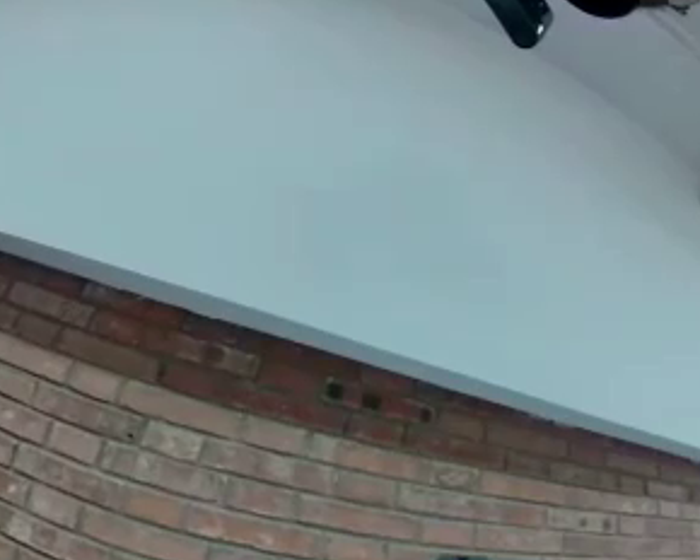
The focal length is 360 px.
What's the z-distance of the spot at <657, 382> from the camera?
669 millimeters

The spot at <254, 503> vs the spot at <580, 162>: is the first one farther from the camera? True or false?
False

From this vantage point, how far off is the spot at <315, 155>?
794 millimeters

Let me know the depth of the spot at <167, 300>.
675 millimeters

